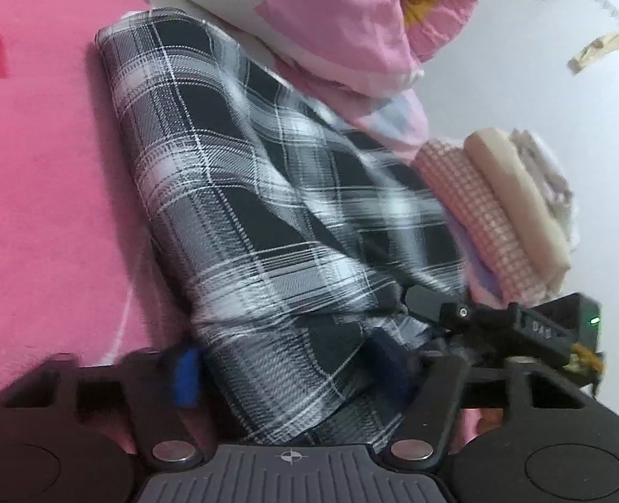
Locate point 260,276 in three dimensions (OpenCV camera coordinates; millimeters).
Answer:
(-16, 8, 134)

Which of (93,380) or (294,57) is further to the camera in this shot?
(294,57)

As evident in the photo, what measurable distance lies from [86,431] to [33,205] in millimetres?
94

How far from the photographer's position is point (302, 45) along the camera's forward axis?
39.5 centimetres

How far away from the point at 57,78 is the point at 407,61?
451 mm

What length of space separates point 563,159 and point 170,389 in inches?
65.67

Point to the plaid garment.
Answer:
[248,187]

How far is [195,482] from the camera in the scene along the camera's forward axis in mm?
52

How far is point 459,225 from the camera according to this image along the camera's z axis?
0.59 meters

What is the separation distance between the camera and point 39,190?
0.12 metres

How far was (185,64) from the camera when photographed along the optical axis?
0.17 metres

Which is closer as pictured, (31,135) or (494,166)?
(31,135)

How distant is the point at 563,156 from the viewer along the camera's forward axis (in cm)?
132.9

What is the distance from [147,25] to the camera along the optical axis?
0.568ft

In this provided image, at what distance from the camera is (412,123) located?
752mm

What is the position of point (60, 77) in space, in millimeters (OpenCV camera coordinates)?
(-122, -85, 156)

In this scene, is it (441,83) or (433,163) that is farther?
(441,83)

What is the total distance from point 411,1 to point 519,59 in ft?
4.29
